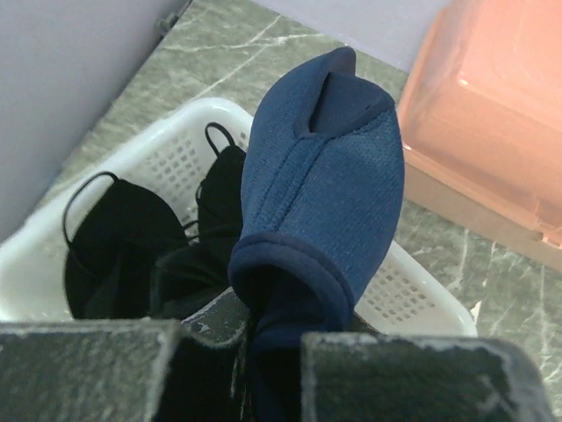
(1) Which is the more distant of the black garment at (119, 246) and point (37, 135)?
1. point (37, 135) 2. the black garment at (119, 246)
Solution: 1. point (37, 135)
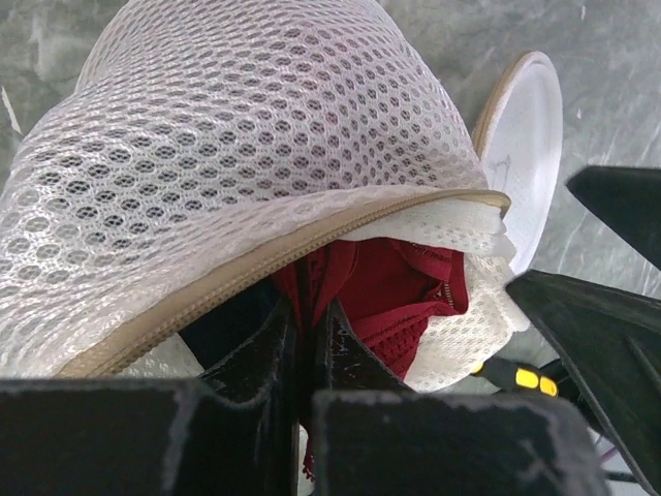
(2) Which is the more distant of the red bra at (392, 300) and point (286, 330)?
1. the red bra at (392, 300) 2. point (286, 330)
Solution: 1. the red bra at (392, 300)
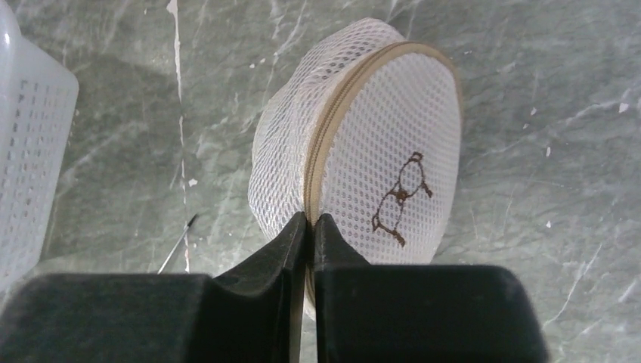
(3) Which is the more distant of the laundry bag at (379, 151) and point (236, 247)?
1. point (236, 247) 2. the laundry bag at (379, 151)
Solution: 1. point (236, 247)
